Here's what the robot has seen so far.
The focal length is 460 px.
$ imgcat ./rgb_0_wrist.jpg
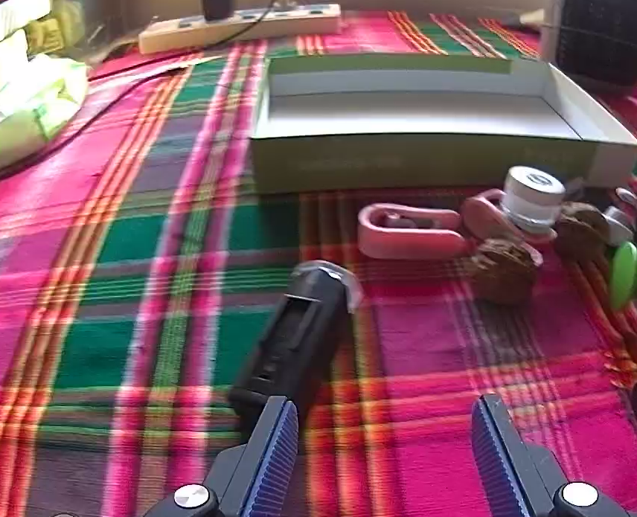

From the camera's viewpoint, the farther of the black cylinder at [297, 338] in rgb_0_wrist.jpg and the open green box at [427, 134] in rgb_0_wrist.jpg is the open green box.
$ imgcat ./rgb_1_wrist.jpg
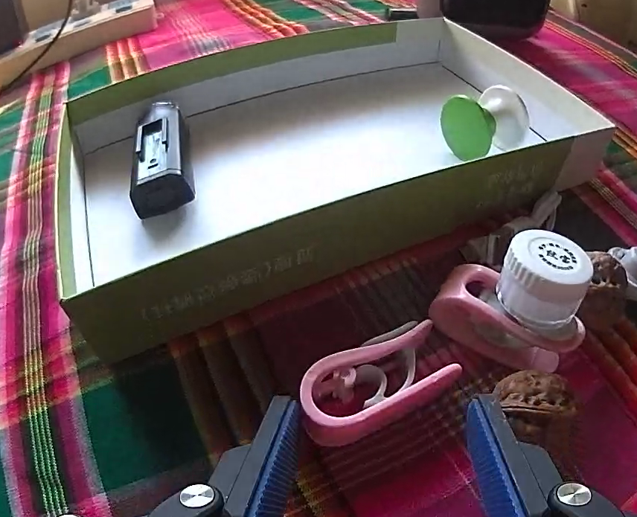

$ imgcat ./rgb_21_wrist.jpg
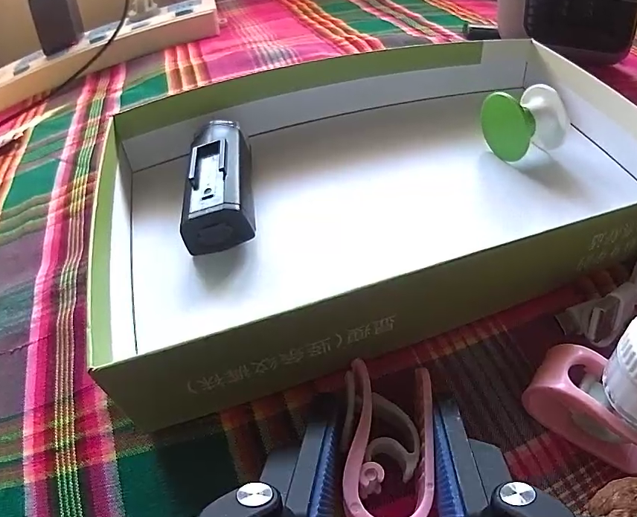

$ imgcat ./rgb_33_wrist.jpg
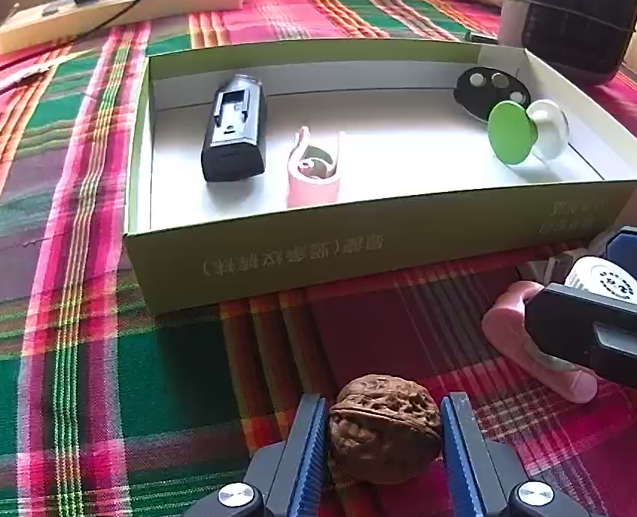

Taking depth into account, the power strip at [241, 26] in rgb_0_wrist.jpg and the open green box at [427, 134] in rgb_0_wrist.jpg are 0.376 m apart.
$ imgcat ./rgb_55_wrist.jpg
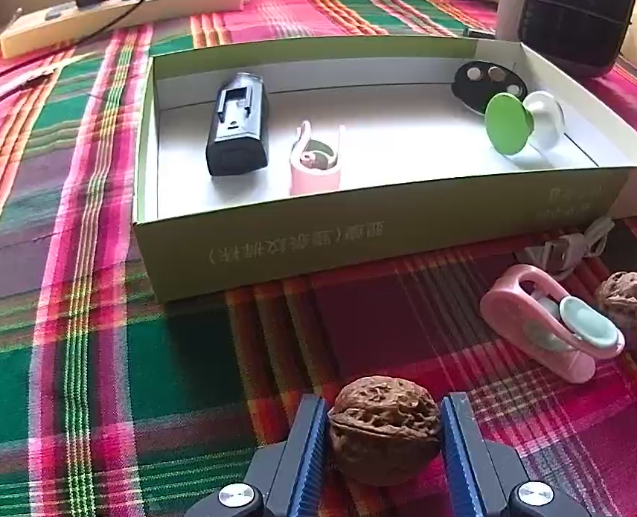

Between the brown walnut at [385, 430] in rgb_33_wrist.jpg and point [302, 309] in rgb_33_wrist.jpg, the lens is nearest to the brown walnut at [385, 430] in rgb_33_wrist.jpg.
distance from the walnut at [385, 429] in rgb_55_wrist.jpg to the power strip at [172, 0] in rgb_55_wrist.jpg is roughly 0.420 m
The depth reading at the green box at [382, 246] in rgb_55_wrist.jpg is 0.162 m.
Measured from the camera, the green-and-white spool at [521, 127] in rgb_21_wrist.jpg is 0.182 m away.
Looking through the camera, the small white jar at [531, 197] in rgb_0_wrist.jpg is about 0.185 m away.
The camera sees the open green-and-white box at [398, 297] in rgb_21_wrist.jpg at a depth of 0.116 m.
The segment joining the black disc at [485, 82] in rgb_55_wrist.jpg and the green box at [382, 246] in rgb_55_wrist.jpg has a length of 0.155 m.
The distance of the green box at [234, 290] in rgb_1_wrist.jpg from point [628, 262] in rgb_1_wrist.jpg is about 0.145 m.
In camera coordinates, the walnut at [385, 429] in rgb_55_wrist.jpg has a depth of 0.099 m.
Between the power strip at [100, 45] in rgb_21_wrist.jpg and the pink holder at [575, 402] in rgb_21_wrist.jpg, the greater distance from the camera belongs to the power strip.
